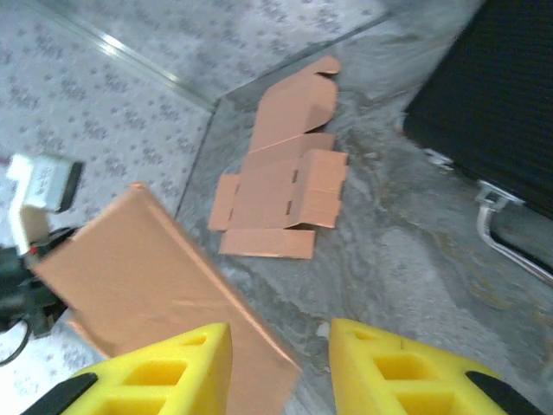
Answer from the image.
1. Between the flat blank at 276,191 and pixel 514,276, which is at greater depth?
The flat blank at 276,191 is farther.
